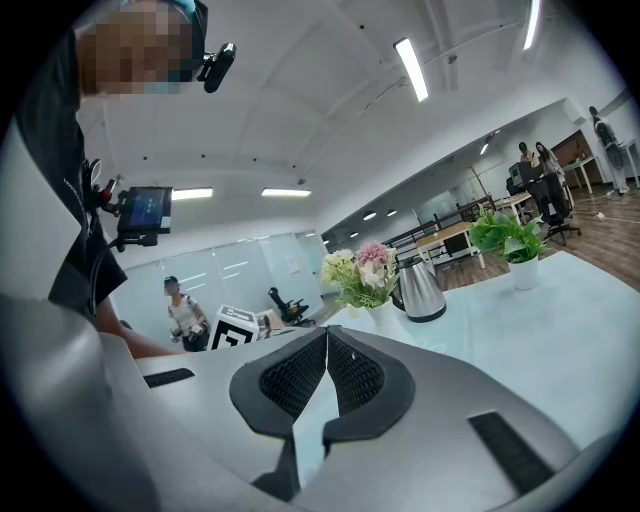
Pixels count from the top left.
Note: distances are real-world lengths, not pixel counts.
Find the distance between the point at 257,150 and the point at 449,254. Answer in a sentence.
The 3D distance between the point at 257,150 and the point at 449,254 comes to 4.757m.
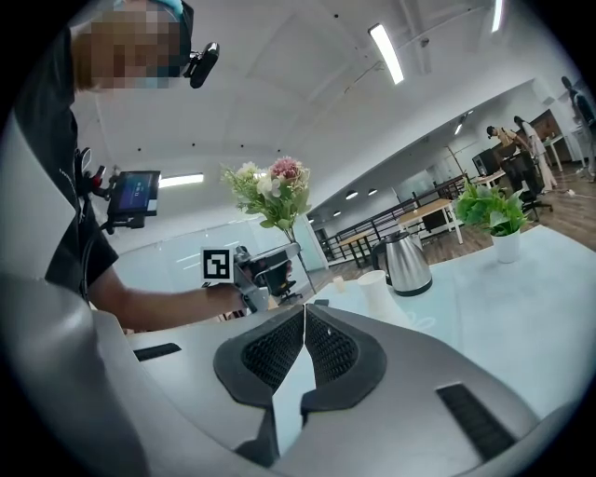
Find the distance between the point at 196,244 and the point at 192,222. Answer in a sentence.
The 3D distance between the point at 196,244 and the point at 192,222 comes to 0.571m.
